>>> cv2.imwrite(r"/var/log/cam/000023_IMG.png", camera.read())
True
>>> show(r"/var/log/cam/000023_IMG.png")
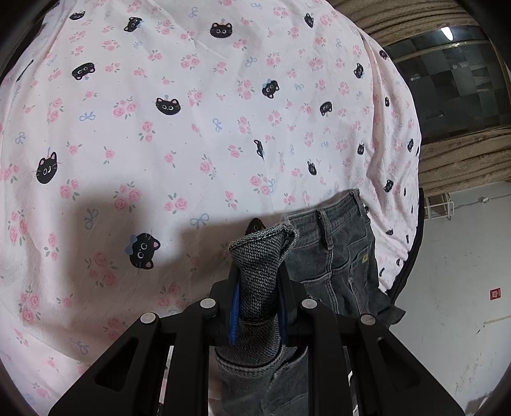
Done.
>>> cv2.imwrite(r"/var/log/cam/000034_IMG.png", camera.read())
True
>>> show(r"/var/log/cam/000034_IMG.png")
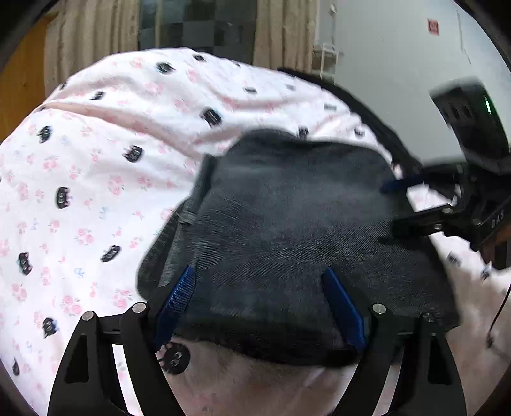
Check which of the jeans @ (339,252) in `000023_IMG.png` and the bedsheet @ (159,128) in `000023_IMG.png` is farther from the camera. the jeans
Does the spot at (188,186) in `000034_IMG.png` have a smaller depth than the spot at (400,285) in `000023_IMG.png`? yes
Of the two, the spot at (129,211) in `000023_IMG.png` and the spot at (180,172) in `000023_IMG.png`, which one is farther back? the spot at (180,172) in `000023_IMG.png`
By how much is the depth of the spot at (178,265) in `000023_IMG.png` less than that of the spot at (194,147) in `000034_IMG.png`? 9.1 cm
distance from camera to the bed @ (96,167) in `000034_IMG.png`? 19.4 cm
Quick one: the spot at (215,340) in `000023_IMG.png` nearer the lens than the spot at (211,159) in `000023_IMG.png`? yes
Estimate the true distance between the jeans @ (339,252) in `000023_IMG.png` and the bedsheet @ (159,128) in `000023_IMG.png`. 31.6 cm
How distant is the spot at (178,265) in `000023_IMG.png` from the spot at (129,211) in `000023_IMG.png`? 6.7 cm
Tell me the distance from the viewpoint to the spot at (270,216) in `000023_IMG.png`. 25.5 cm
